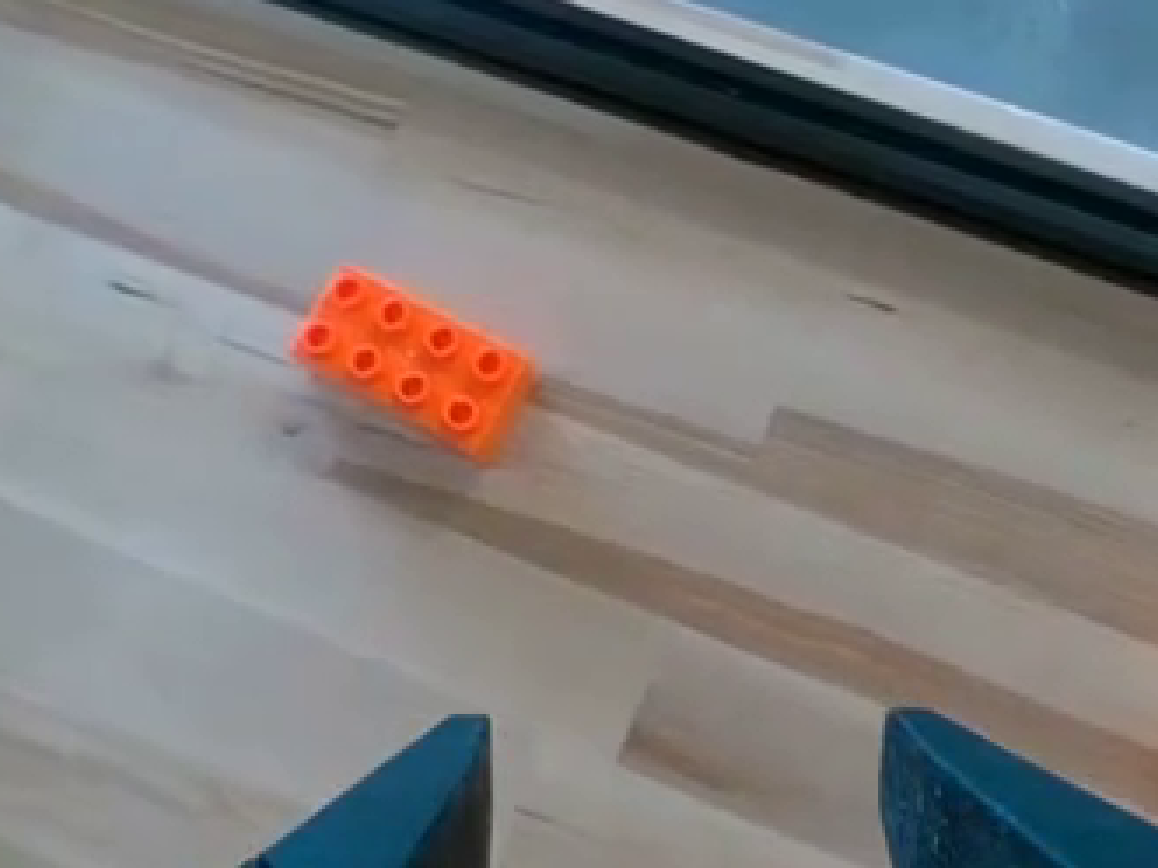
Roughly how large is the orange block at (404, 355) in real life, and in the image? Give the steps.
Actual size ≈ 6.6 cm
Opposite edges: (316, 308), (517, 416)
Size in the image = √((517 − 316)² + (416 − 308)²) = 228 px
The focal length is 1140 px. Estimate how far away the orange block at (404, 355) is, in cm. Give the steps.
Distance = focal length × actual size ÷ size in the image = 1140 × 6.6 ÷ 228 = 33.0 cm
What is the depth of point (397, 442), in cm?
34.2
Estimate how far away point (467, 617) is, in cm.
33.1
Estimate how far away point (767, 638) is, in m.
0.323
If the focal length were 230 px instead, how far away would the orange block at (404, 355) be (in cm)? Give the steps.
Distance = focal length × actual size ÷ size in the image = 230 × 6.6 ÷ 228 = 6.7 cm
